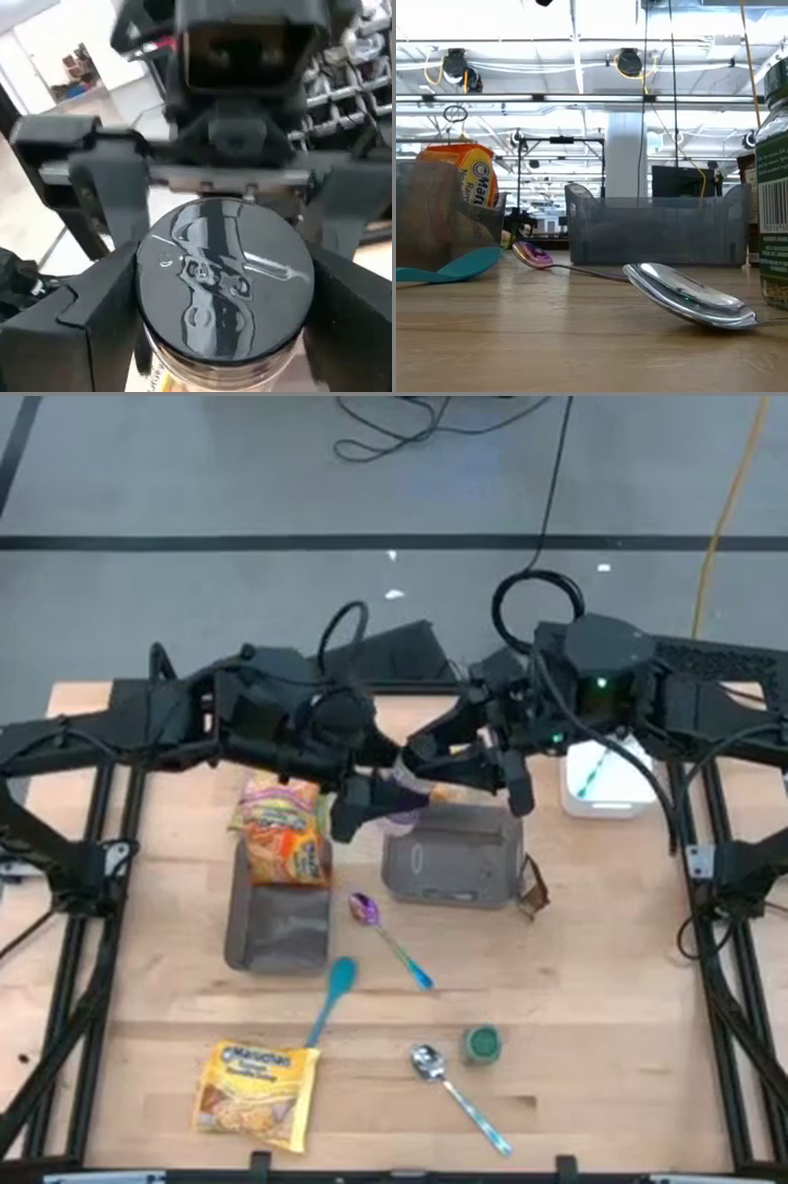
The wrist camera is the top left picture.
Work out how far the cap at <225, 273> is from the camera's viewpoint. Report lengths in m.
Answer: 0.086
